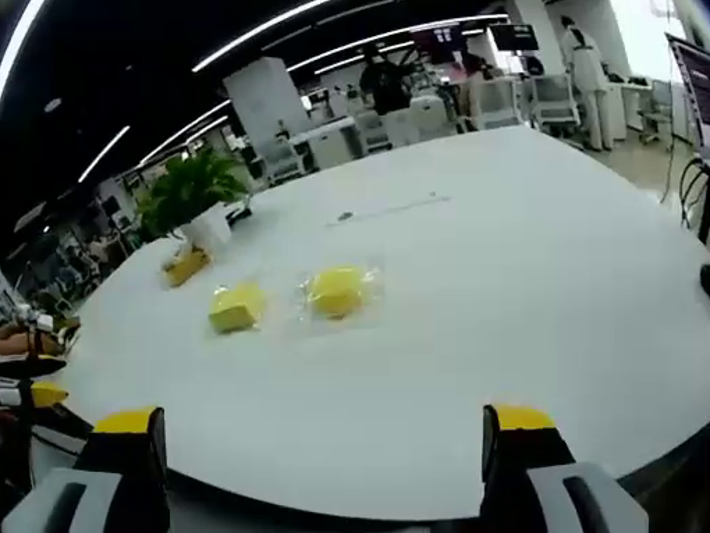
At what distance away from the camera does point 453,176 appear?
70.9 cm

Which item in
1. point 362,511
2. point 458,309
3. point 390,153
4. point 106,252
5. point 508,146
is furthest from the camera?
point 106,252

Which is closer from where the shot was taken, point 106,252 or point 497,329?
point 497,329

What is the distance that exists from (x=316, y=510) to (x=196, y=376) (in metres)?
0.299

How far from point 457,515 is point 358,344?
23.3 cm

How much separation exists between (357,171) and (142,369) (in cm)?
91.3

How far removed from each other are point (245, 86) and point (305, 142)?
2854 millimetres

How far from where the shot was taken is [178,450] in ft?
0.896

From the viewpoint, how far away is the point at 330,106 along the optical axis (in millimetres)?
5258

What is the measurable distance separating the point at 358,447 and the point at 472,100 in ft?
9.244

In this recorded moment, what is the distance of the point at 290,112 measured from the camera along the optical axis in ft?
16.555

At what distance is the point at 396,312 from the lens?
14.89 inches

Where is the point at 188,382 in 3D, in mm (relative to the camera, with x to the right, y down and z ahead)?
(-258, 181, 382)

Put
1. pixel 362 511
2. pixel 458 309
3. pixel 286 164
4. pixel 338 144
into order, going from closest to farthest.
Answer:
pixel 362 511
pixel 458 309
pixel 338 144
pixel 286 164

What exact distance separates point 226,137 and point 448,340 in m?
5.889

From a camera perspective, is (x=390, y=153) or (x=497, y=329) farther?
(x=390, y=153)

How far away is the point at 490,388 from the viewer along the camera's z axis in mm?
243

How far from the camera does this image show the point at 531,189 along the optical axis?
524 millimetres

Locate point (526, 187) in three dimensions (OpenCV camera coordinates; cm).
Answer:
(37.1, -17.2, 53.7)

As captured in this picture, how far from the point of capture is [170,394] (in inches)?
14.50

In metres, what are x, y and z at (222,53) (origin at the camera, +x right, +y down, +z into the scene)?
(-1.866, -3.270, 3.230)

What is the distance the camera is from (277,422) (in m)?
0.286

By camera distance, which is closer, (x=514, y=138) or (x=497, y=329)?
(x=497, y=329)
